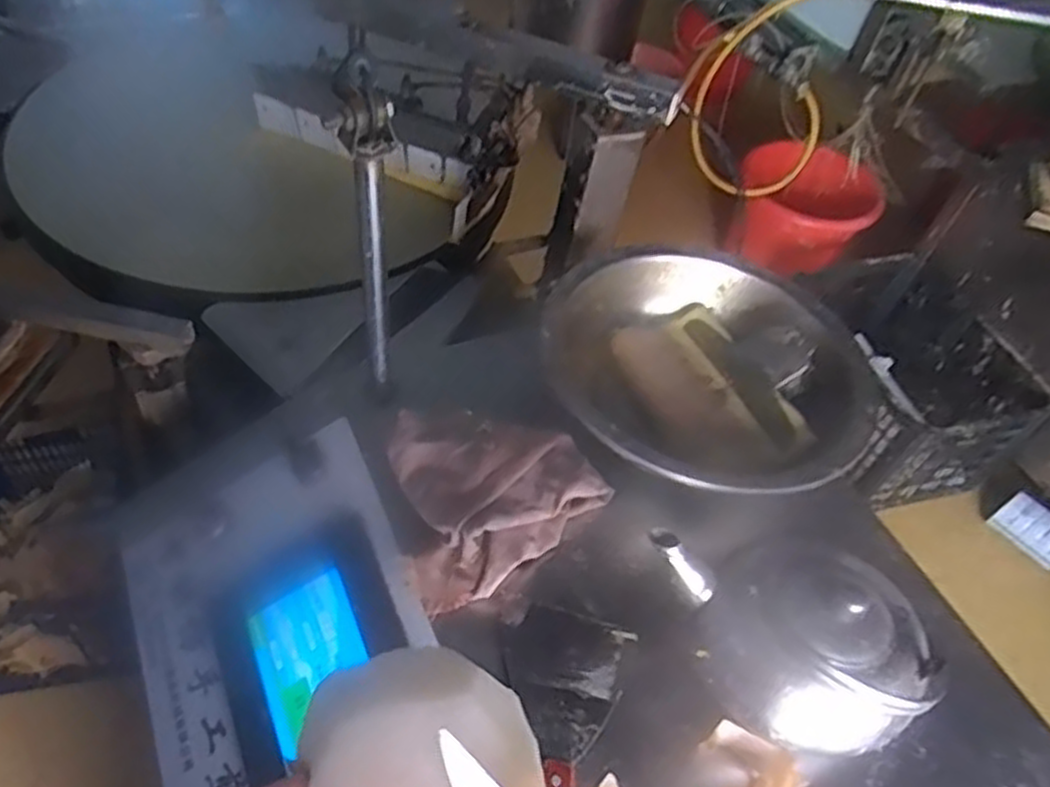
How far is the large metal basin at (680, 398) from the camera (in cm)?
64.1
